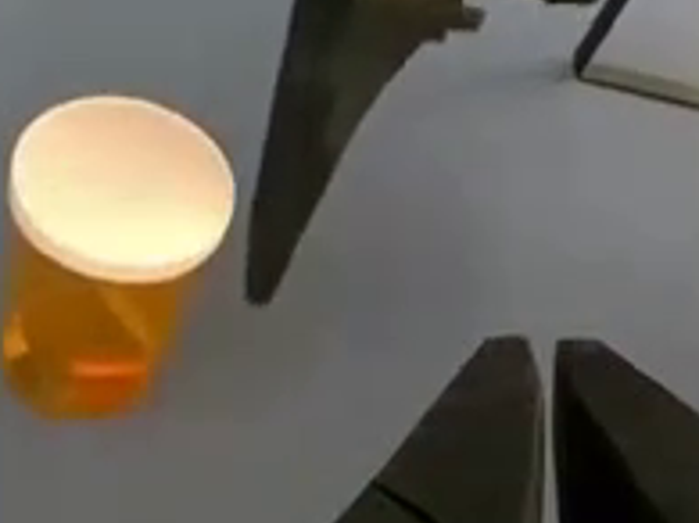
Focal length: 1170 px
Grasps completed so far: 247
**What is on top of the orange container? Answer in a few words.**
a white cap

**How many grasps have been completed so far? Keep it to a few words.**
247 grasps

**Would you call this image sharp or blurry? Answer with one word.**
Blurry

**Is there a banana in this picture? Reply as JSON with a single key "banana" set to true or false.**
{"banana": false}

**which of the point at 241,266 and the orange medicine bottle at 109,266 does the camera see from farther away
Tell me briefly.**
The point at 241,266 is farther.

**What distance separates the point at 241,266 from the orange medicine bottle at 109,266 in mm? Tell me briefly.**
I'd say 94 millimetres.

